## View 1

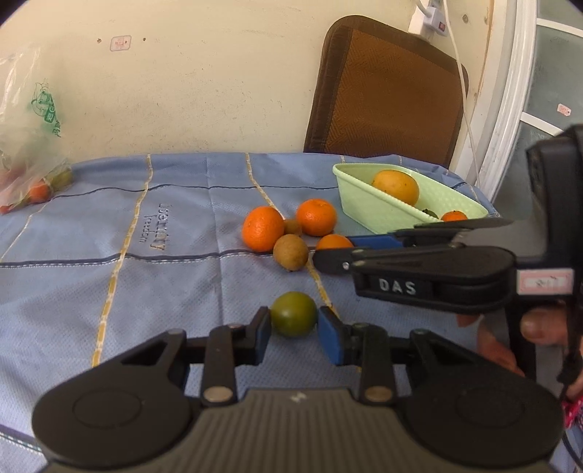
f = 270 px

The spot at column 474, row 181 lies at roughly 57.8 cm from the camera.
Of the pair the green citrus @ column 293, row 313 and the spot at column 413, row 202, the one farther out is the spot at column 413, row 202.
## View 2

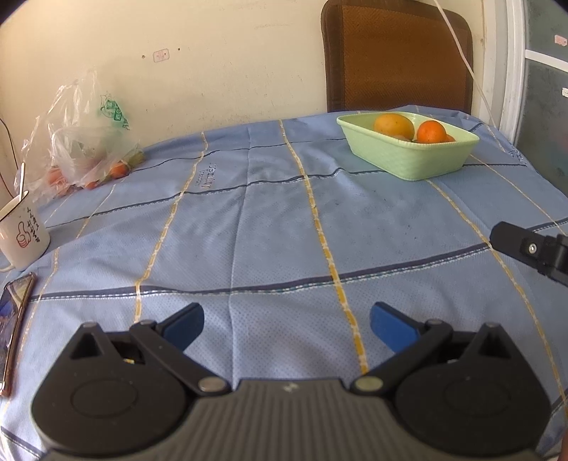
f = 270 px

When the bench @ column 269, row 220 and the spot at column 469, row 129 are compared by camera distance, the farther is the spot at column 469, row 129.
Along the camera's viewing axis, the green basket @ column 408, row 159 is 27.3 cm out.
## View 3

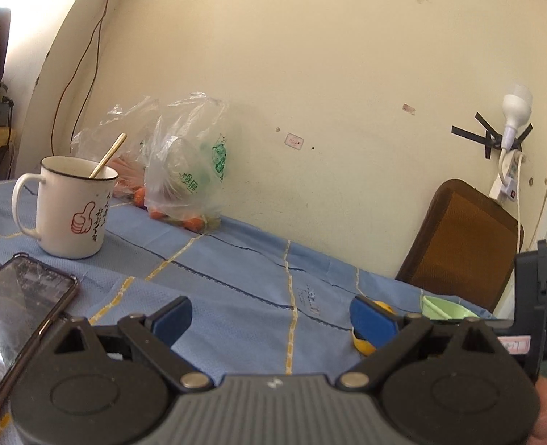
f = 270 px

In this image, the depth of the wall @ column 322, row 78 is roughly 49.2 cm.
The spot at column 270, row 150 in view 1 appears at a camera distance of 44.6 cm.
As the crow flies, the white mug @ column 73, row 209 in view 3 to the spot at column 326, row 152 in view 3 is 45.3 cm.
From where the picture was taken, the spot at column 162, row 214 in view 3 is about 42.2 cm away.
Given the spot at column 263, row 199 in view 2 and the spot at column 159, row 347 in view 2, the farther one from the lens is the spot at column 263, row 199 in view 2.
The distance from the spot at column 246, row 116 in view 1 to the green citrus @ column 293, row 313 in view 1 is 36.5 cm.
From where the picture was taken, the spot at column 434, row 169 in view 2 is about 29.0 cm away.
